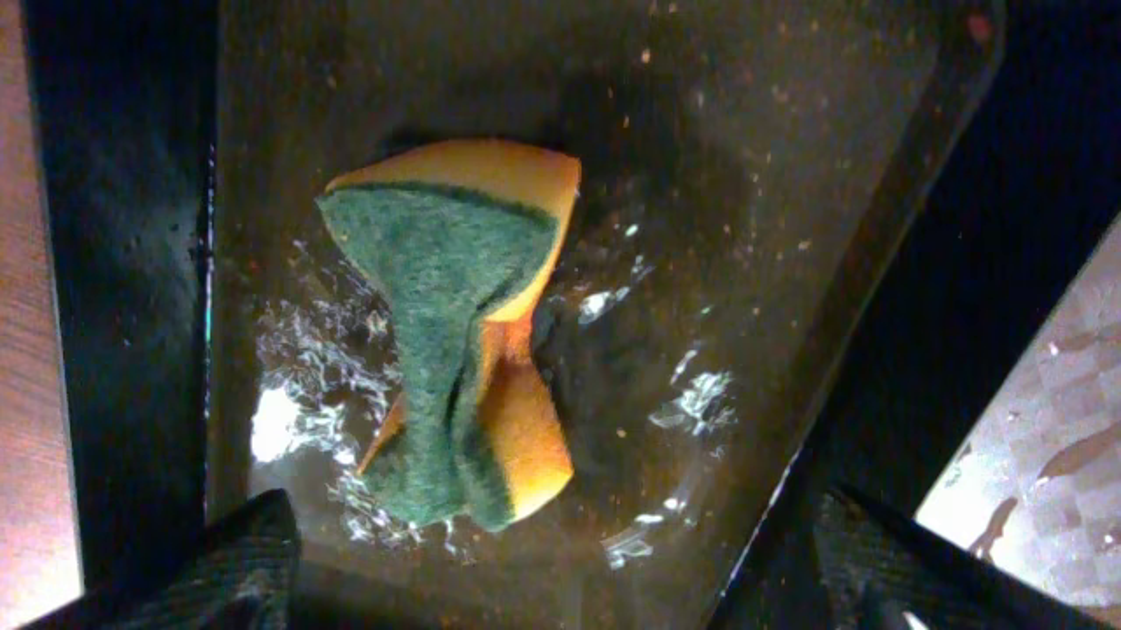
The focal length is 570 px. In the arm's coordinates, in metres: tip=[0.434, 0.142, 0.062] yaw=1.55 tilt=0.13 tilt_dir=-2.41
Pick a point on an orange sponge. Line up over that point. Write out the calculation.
Orange sponge: at (466, 333)
Where the gripper would land: (579, 355)
Error right in the image ~ -0.023 m
Error up in the image ~ 0.017 m
Image right, in the arm's axes = (cos(yaw), sin(yaw)) = (cos(1.55), sin(1.55)) = (0.021, 1.000)
Image up, in the arm's axes = (-sin(yaw), cos(yaw)) = (-1.000, 0.021)
Move = error right * image right + error up * image up = -0.023 * (0.021, 1.000) + 0.017 * (-1.000, 0.021) = (-0.017, -0.023) m
New position = tip + move = (0.434, 0.142) + (-0.017, -0.023) = (0.417, 0.119) m
Distance to move = sqrt((-0.017)**2 + (-0.023)**2) = 0.029 m
Lined up before the move (within 0.02 m)? 0.029 >= 0.02, so no
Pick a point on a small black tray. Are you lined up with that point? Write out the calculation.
Small black tray: at (769, 209)
Where the gripper would land: (579, 355)
Error right in the image ~ 0.045 m
Error up in the image ~ 0.041 m
Image right, in the arm's axes = (cos(yaw), sin(yaw)) = (cos(1.55), sin(1.55)) = (0.021, 1.000)
Image up, in the arm's axes = (-sin(yaw), cos(yaw)) = (-1.000, 0.021)
Move = error right * image right + error up * image up = 0.045 * (0.021, 1.000) + 0.041 * (-1.000, 0.021) = (-0.040, 0.046) m
New position = tip + move = (0.434, 0.142) + (-0.040, 0.046) = (0.394, 0.188) m
Distance to move = sqrt((-0.040)**2 + 0.046**2) = 0.061 m
Lined up (within 0.02 m)? 0.061 >= 0.02, so no
